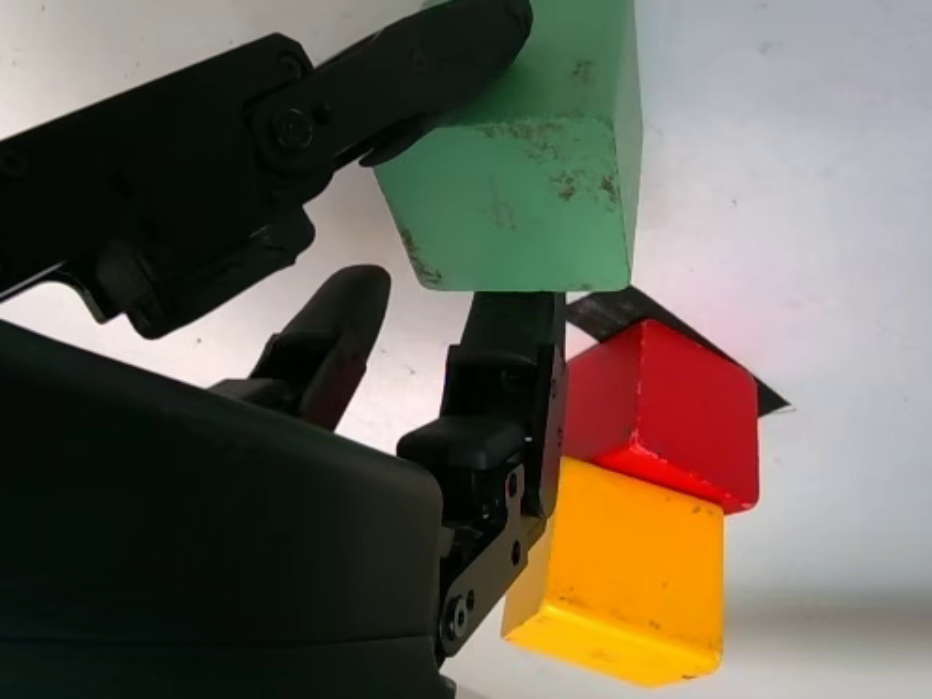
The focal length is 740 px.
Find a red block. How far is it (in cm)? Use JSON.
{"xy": [660, 412], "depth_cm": 21.8}
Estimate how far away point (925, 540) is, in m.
0.298
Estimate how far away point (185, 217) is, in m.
0.087
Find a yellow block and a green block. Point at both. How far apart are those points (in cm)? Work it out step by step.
Yellow block: at (615, 594), depth ≈ 19.8 cm
Green block: at (515, 200), depth ≈ 13.3 cm
Offset in the image plane ≈ 10.6 cm
Depth offset = 19.8 - 13.3 = 6.5 cm
Distance = sqrt(offset in the image plane^2 + depth offset^2) = sqrt(10.6^2 + 6.5^2) = 12.4 cm
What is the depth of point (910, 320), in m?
0.207
